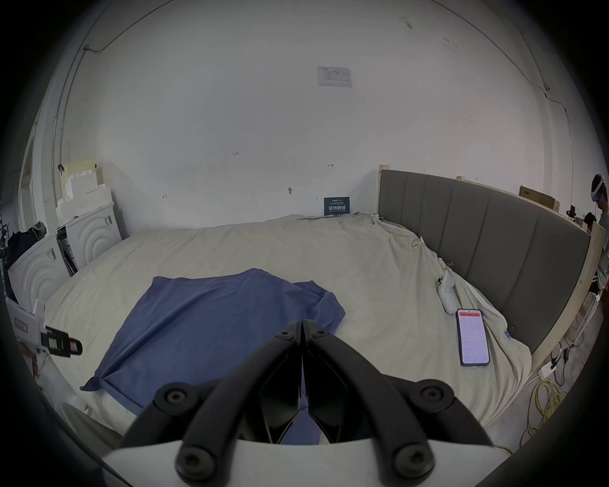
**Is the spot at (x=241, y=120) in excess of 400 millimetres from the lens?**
Yes.

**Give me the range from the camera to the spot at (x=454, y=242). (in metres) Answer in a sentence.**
The range from the camera to the spot at (x=454, y=242) is 0.450 metres.

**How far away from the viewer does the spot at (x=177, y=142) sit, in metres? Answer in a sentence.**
Along the camera's viewing axis, the spot at (x=177, y=142) is 0.935 metres out.

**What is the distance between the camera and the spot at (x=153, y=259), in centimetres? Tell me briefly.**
The spot at (x=153, y=259) sits 67.0 centimetres from the camera.

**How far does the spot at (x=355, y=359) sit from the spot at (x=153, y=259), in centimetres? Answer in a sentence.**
The actual distance between the spot at (x=153, y=259) and the spot at (x=355, y=359) is close to 96.9 centimetres.

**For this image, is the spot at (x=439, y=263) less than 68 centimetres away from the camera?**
Yes.

